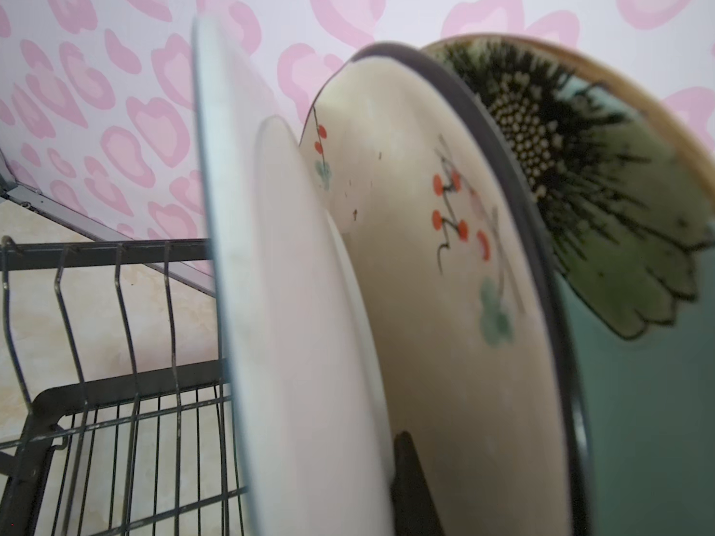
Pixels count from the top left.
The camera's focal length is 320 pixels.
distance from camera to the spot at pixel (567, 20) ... 20 centimeters
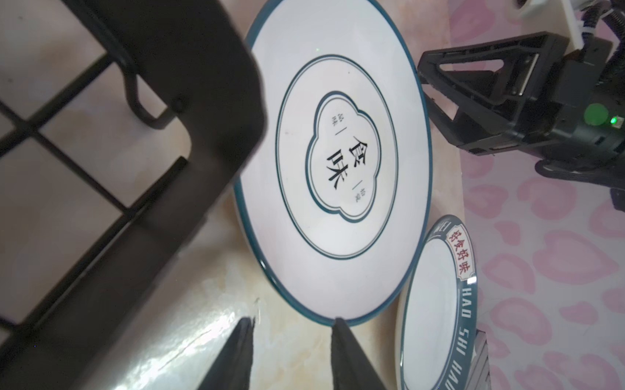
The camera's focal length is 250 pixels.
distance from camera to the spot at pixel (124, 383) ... 9 centimeters
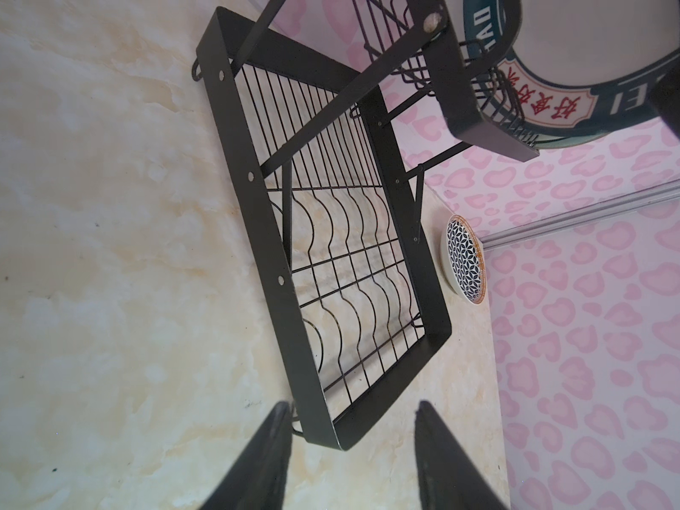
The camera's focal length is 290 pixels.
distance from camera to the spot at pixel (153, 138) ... 27 centimeters
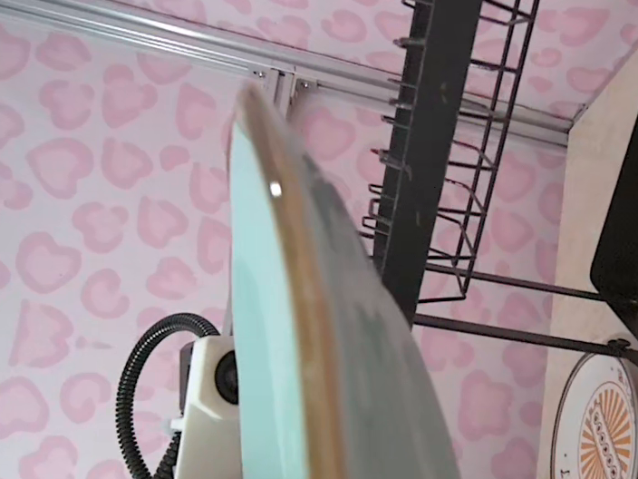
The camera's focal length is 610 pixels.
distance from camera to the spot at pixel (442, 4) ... 23 centimeters
